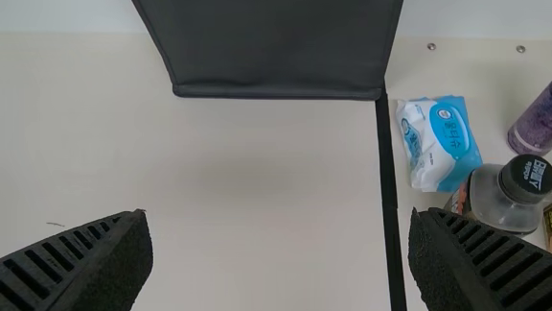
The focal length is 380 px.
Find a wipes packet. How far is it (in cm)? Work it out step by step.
Pixel: (442, 148)
Edge pixels: (406, 150), (472, 136)
Size in the image = sqrt((472 - 406)^2 + (150 - 136)^2) = 67 px
Physical size ≈ 8.1 cm
Distance from the camera = focal length * physical size / size in the image = 380 * 8.1 / 67 = 45.9 cm
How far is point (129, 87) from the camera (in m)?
0.54
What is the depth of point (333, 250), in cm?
44.6
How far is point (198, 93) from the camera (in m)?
0.53
